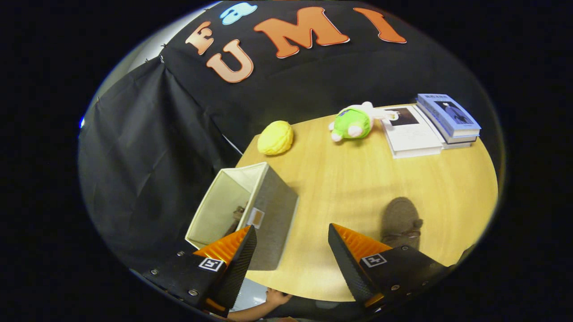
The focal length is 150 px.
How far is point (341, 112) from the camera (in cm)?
44.4
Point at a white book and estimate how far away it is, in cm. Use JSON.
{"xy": [410, 135], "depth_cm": 32.2}
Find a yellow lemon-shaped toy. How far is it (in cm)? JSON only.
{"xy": [275, 137], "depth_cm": 57.4}
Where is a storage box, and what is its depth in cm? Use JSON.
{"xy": [249, 184], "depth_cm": 40.3}
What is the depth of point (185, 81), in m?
0.70
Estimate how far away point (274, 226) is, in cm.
29.3
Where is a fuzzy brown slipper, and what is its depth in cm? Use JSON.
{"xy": [403, 222], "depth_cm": 19.5}
